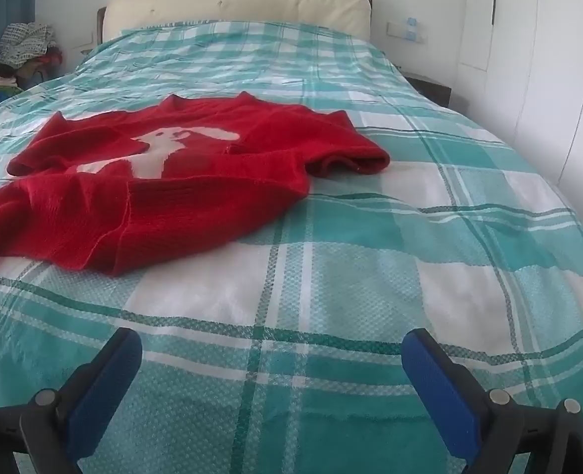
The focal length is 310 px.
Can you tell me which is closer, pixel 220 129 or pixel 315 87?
pixel 220 129

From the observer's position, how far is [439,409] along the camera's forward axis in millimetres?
75

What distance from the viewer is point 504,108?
3.703 feet

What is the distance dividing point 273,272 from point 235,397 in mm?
79

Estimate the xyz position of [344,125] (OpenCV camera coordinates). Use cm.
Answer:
(6.4, -13.2, 34.4)

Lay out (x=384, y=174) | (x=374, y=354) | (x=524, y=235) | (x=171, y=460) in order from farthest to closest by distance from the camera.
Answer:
(x=384, y=174)
(x=524, y=235)
(x=374, y=354)
(x=171, y=460)

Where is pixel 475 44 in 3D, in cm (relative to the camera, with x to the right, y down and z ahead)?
(109.8, -112.3, 129.0)

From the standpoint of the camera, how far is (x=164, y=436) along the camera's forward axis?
10.1cm

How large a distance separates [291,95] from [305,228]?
0.419 metres

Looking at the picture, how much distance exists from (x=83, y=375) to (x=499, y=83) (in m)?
1.752

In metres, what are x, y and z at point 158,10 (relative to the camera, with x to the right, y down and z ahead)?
(-0.722, -1.294, 1.264)

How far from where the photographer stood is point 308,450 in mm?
105

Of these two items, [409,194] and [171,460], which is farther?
[409,194]

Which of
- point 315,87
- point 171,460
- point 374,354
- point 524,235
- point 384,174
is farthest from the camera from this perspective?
point 315,87

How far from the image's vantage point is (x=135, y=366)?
0.095 metres

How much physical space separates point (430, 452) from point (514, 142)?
1.474 metres

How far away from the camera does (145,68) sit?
977 millimetres

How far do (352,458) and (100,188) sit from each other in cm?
23.0

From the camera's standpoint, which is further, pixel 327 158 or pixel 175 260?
pixel 327 158

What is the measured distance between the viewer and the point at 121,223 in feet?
0.615

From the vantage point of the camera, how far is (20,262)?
0.161m

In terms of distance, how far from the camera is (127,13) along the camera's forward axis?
1273mm
